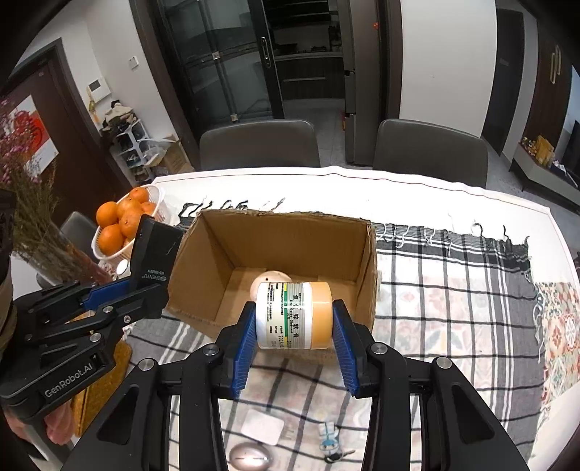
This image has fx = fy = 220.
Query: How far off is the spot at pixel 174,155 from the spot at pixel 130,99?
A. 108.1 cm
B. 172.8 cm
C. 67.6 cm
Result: C. 67.6 cm
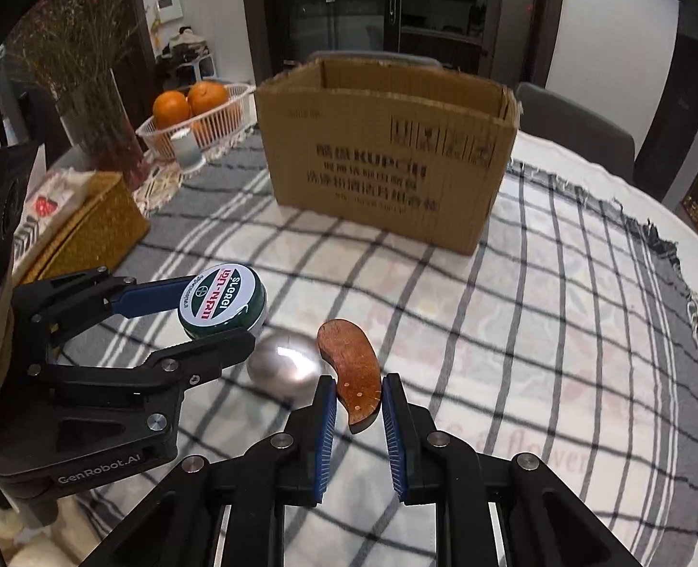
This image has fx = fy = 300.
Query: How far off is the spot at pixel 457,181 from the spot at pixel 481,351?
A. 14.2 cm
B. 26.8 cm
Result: A. 14.2 cm
